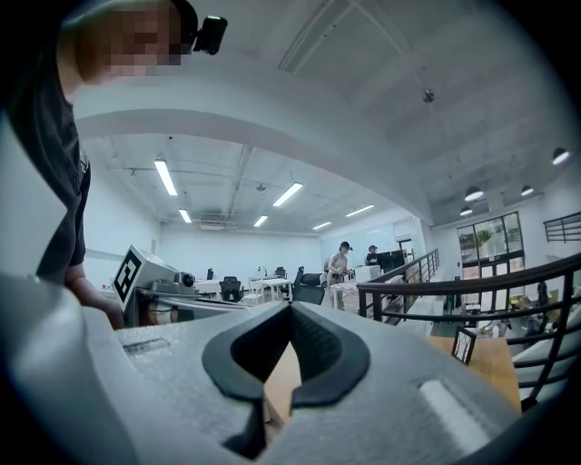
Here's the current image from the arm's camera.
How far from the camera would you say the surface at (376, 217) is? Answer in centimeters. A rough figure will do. 493 cm
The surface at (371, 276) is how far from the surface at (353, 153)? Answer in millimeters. 1839 mm
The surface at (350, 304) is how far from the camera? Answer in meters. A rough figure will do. 3.16 m
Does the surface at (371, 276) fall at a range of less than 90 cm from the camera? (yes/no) no
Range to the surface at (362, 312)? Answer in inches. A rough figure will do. 41 in
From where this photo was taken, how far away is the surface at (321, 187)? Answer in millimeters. 4278 mm
